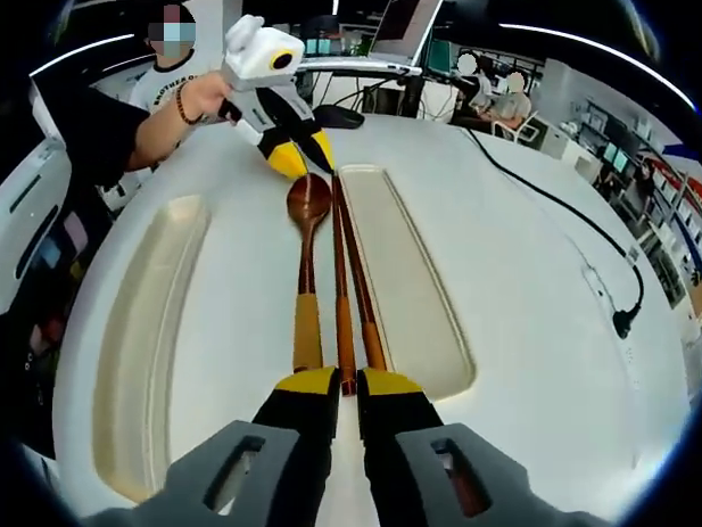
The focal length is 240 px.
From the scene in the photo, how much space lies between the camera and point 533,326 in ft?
0.49

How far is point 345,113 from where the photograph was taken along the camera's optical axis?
1.194ft

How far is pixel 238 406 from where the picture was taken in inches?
4.08

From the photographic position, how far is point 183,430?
8.6cm

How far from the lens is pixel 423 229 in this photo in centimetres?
20.8

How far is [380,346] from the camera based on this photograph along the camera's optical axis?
0.13 meters

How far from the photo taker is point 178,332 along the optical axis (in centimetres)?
12.5

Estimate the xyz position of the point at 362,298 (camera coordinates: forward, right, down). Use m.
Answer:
(0.152, 0.007, 0.022)

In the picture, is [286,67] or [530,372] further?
[286,67]

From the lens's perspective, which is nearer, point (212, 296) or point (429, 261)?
point (212, 296)

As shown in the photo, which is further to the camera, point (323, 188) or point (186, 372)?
point (323, 188)

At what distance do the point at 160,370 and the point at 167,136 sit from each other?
31.5 cm

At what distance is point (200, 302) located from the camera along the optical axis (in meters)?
0.14

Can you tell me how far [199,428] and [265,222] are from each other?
0.17 metres

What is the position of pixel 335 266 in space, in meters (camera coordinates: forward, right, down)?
(0.172, -0.011, 0.002)

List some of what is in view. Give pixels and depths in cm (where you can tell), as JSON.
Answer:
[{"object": "wooden spoon", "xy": [307, 272]}, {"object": "laptop", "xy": [409, 22]}, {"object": "shallow cream case tray", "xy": [416, 295], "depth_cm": 16.1}]

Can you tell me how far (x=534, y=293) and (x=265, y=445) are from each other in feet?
0.74

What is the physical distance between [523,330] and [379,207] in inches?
6.61
